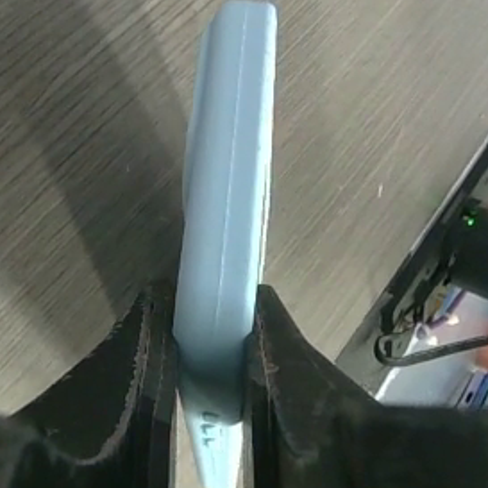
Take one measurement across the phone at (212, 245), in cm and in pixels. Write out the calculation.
Actual span ≈ 1.3 cm
Edges: (183, 244), (264, 249)
Span in pixels = √((264 - 183)² + (249 - 244)²) = 81 px
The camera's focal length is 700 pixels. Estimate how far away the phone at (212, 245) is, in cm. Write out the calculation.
Depth = focal length × actual span / span in pixels = 700 × 1.3 / 81 = 11.2 cm
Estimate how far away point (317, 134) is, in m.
0.29
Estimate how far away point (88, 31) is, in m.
0.17
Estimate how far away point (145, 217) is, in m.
0.22
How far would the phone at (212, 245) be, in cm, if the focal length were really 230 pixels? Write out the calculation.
Depth = focal length × actual span / span in pixels = 230 × 1.3 / 81 = 3.7 cm
